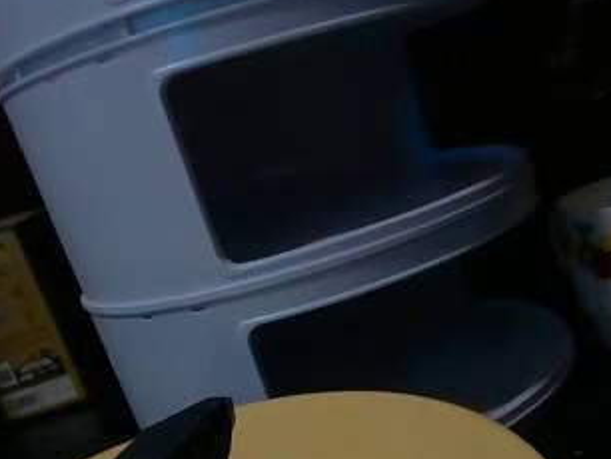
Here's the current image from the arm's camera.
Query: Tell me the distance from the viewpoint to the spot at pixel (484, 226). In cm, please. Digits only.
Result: 33.5
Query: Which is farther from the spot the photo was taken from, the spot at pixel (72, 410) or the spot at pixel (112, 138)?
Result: spot at pixel (72, 410)
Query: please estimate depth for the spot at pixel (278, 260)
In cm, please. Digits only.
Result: 31.6
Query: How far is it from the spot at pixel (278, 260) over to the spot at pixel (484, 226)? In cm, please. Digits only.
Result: 8.8
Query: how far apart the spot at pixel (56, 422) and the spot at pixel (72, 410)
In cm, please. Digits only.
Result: 1.8
